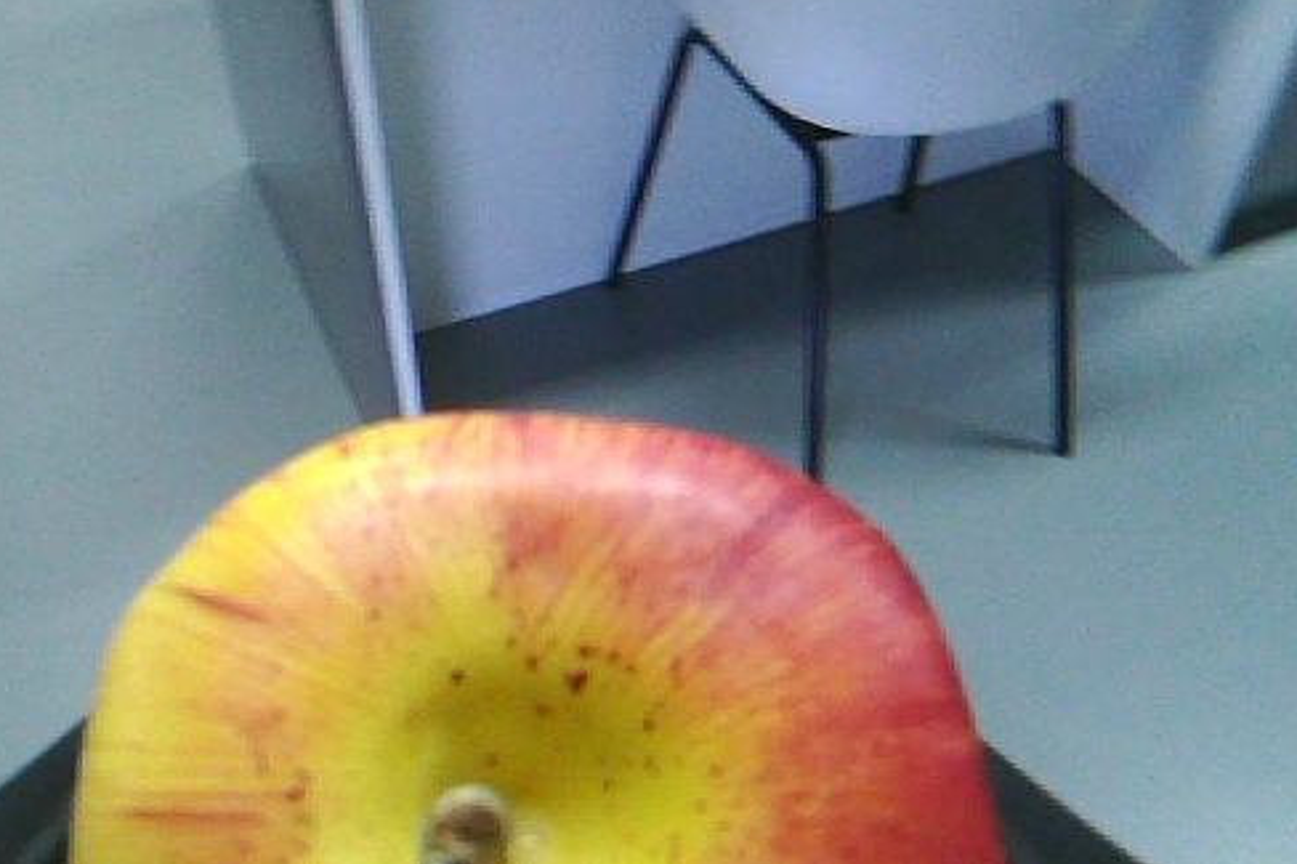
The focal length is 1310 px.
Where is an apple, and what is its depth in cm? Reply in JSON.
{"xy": [532, 793], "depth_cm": 9.5}
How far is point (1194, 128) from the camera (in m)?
1.793
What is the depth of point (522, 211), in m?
1.733
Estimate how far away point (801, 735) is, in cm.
9.1
